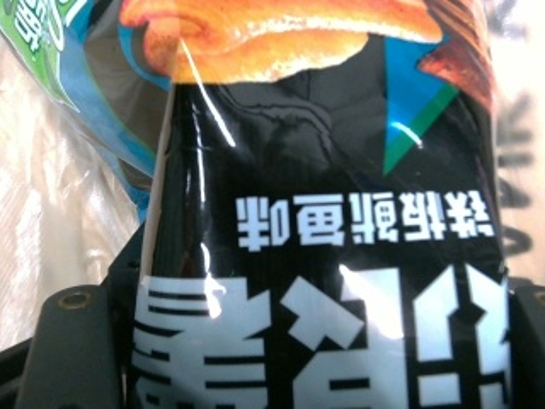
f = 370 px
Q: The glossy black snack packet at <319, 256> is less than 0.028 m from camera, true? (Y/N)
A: N.
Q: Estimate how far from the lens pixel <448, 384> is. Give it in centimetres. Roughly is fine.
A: 6 cm.
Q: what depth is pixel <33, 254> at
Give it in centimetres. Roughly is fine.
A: 15 cm.
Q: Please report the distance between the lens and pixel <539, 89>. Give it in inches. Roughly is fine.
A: 6 in.
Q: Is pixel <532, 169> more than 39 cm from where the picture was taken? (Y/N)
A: N.
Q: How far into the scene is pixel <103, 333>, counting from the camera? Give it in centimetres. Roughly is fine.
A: 6 cm.
